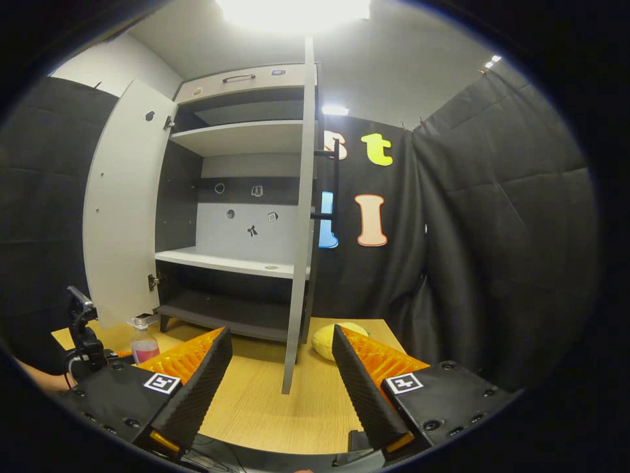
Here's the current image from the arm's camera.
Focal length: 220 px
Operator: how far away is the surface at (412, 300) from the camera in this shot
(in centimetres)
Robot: 109.1 cm
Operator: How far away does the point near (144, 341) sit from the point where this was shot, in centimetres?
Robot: 23.7 cm
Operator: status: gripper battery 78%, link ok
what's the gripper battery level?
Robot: It's at 78%
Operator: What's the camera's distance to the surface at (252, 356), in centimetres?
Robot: 52.7 cm
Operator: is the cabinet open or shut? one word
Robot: Open
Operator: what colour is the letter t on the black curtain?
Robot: It's yellow-green.
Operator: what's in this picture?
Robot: A fisheye view past two gripper fingers of an open, mostly empty cabinet on a wooden tabletop, with black curtains and colourful letters behind it.
